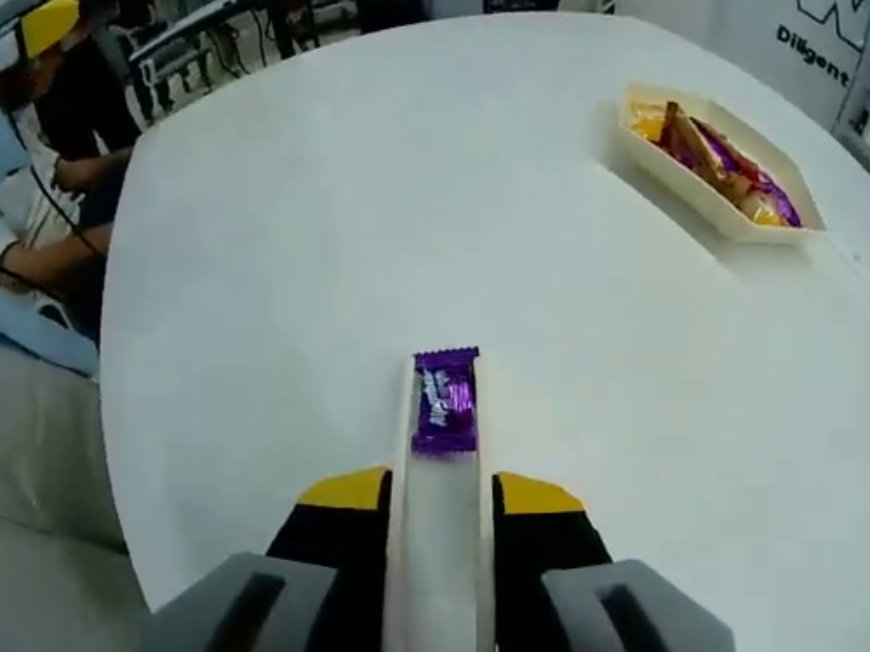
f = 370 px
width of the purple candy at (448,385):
2.0 centimeters
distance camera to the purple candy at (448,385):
13.4 centimeters
